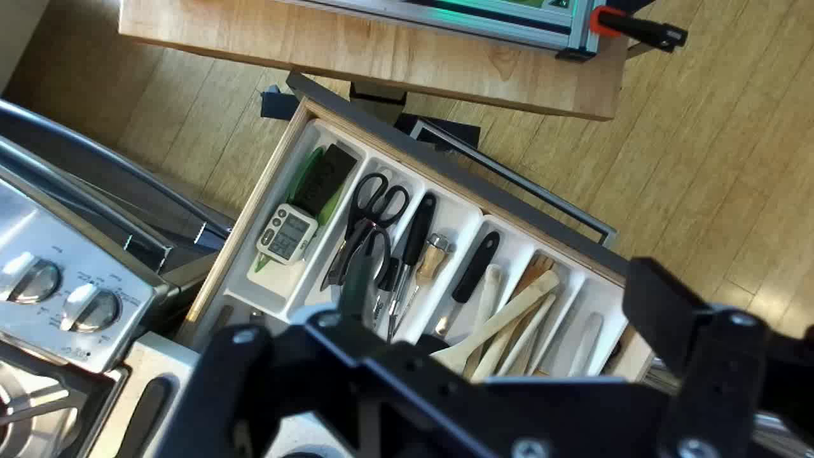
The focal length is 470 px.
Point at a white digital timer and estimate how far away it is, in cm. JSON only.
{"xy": [292, 224], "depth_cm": 67.5}
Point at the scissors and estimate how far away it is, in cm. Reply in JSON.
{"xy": [369, 224], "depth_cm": 68.0}
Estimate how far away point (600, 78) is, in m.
0.618
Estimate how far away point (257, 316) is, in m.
0.704
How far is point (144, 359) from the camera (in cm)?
55.4
